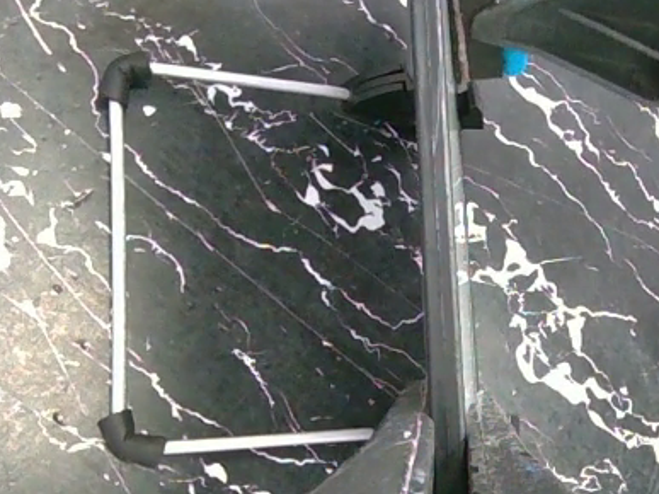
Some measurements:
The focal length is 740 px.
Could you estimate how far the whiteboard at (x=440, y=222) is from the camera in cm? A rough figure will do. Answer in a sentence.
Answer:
The whiteboard at (x=440, y=222) lies at roughly 12cm from the camera.
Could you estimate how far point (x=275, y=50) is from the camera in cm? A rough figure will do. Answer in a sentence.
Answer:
Point (x=275, y=50) lies at roughly 35cm from the camera.
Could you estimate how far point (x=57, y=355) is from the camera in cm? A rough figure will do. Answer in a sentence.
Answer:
Point (x=57, y=355) lies at roughly 28cm from the camera.
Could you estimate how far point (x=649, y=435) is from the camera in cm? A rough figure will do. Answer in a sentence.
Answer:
Point (x=649, y=435) lies at roughly 38cm from the camera.
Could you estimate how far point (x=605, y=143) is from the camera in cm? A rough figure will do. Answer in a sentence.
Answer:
Point (x=605, y=143) lies at roughly 42cm from the camera.
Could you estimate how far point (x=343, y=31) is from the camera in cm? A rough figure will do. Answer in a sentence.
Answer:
Point (x=343, y=31) lies at roughly 37cm from the camera.
